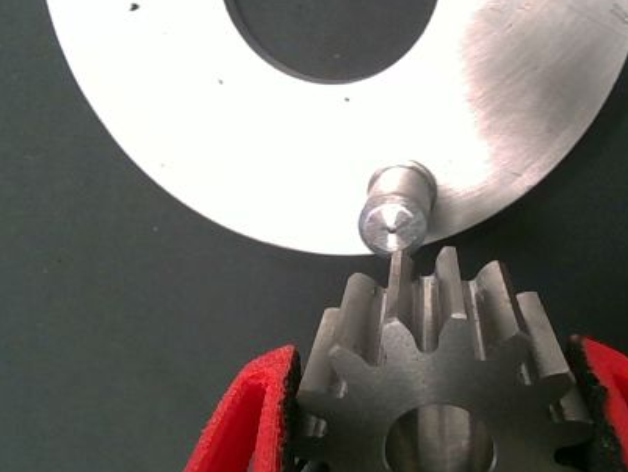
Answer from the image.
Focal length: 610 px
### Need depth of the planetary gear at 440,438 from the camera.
About 0.092 m

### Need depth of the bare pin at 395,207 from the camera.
About 0.121 m

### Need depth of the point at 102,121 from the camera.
About 0.153 m

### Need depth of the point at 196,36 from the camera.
About 0.142 m

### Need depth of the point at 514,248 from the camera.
About 0.150 m

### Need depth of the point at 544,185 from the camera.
About 0.143 m

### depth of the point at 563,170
About 0.141 m

